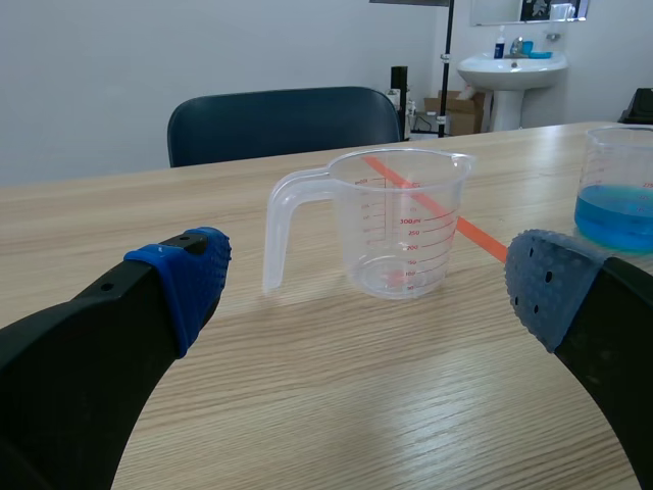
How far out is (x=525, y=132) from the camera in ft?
2.372

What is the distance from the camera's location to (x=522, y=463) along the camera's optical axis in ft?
0.562

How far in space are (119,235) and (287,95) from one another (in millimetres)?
480

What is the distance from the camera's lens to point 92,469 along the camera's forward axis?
7.4cm

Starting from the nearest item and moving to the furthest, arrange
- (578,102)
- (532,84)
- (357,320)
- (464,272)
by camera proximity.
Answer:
1. (357,320)
2. (464,272)
3. (532,84)
4. (578,102)

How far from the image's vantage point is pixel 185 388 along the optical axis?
21.5 cm

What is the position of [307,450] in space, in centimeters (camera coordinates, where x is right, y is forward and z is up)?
(-1.0, 18.1, -9.0)

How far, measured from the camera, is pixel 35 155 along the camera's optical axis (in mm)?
1125

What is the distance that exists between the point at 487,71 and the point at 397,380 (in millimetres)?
2125

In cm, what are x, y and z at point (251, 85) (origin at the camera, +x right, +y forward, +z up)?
(-28.3, 144.3, 60.4)

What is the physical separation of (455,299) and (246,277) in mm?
157

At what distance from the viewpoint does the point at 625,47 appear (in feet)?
6.519

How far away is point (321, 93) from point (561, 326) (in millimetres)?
752

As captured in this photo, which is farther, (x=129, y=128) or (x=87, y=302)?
(x=129, y=128)

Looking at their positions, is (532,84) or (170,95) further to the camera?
(532,84)

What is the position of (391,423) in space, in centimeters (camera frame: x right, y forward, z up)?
(2.9, 19.2, -8.2)

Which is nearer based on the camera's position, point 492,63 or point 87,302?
point 87,302

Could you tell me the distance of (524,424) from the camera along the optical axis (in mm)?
189

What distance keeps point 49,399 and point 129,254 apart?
0.036 meters

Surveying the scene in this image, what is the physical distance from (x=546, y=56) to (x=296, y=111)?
1.937 metres

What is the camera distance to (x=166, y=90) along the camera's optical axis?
50.20 inches

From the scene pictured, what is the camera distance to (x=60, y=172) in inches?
46.04

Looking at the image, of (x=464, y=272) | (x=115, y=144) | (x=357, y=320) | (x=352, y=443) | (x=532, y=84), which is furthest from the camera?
(x=532, y=84)
